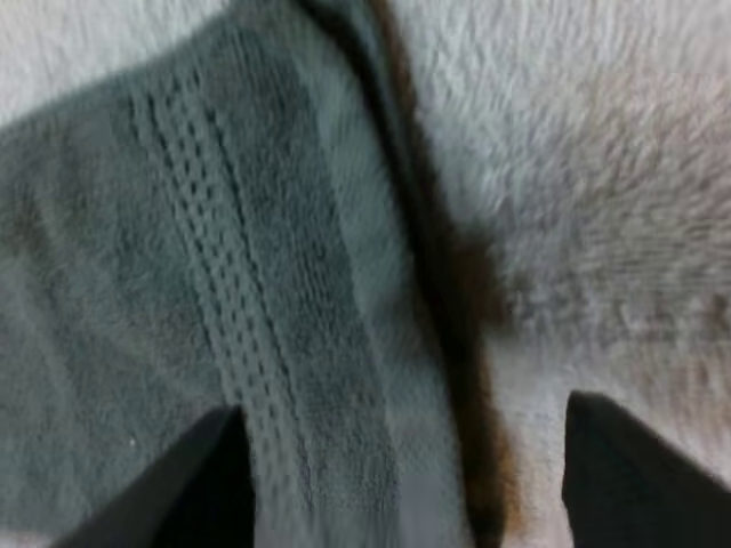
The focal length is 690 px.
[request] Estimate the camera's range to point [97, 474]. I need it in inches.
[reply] Approx. 9.6 in.
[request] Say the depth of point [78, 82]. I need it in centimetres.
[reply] Approx. 21.4 cm.
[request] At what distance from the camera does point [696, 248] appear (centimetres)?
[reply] Approx. 12.7 cm.
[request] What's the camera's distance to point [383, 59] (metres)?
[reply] Approx. 0.154 m.
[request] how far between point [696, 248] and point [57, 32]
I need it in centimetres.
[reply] Approx. 19.3 cm.
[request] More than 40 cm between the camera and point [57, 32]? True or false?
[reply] False.
